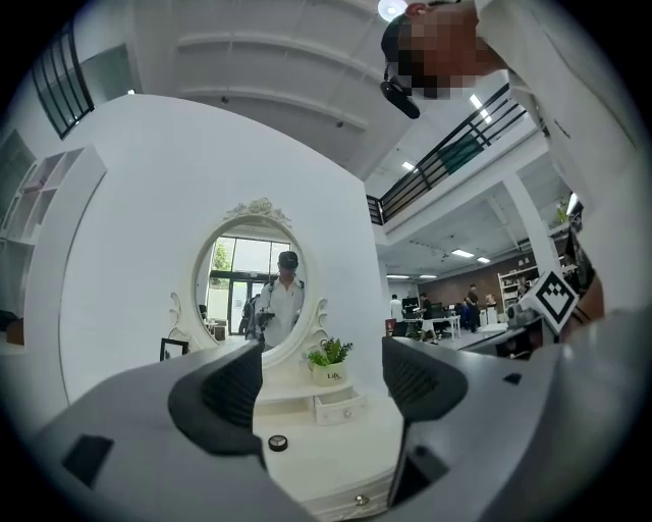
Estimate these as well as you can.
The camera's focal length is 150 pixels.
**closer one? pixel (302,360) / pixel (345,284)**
pixel (302,360)

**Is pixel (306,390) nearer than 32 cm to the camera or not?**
No.

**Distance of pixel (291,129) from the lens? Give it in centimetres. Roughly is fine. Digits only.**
366

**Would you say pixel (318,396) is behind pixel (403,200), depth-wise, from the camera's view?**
No.

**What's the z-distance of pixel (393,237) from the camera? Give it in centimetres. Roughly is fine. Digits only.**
313

